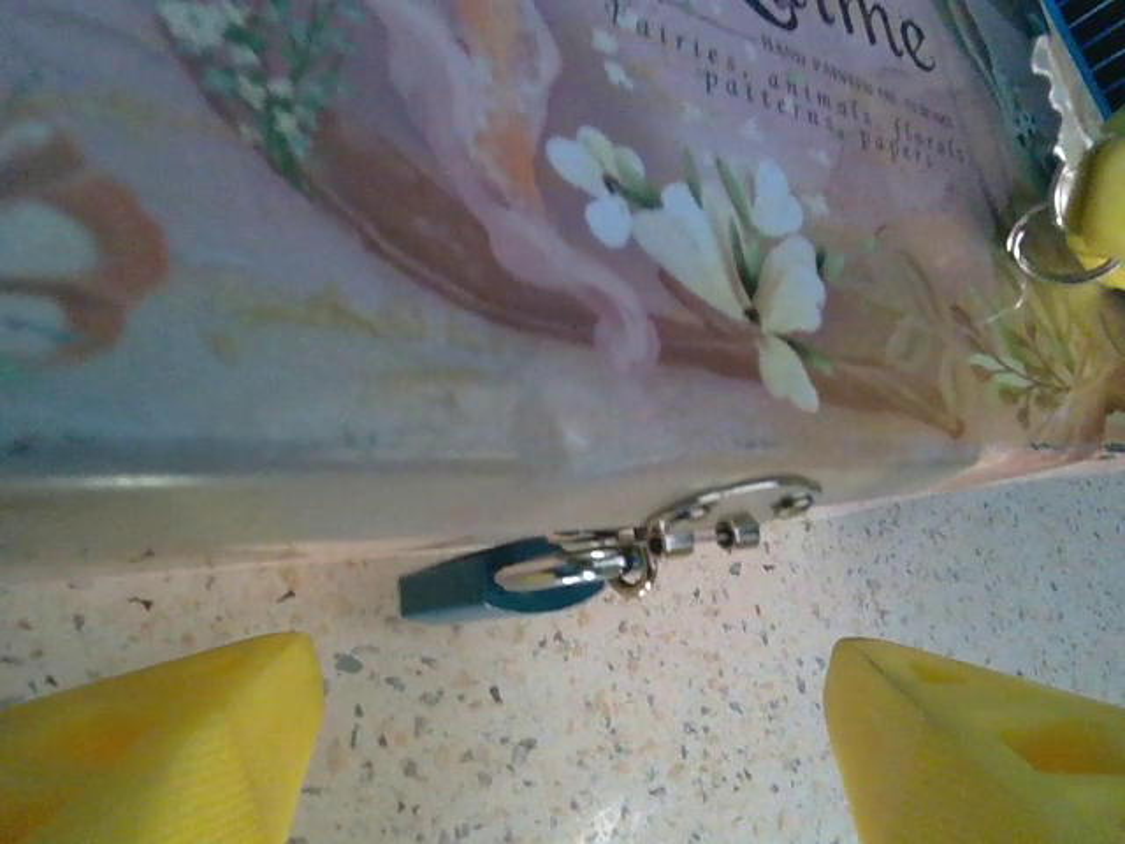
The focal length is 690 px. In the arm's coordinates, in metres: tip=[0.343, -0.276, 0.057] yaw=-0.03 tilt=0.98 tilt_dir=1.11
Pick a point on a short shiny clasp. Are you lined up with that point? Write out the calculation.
Short shiny clasp: at (730, 514)
Spot straight below the gripper: (446, 677)
Gap right in the image ≈ 0.005 m
Gap up in the image ≈ 0.017 m
Image right, in the arm's axes = (cos(yaw), sin(yaw)) = (cos(-0.03), sin(-0.03)) = (1.000, -0.030)
Image up, in the arm's axes = (-sin(yaw), cos(yaw)) = (0.030, 1.000)
Move = gap right × image right + gap up × image up = 0.005 × (1.000, -0.030) + 0.017 × (0.030, 1.000) = (0.006, 0.017) m
Goal = tip + move = (0.343, -0.276) + (0.006, 0.017) = (0.349, -0.259) m
Length of the move = √(0.006² + 0.017²) = 0.018 m
Lined up (within 0.02 m)? 0.018 < 0.02, so yes
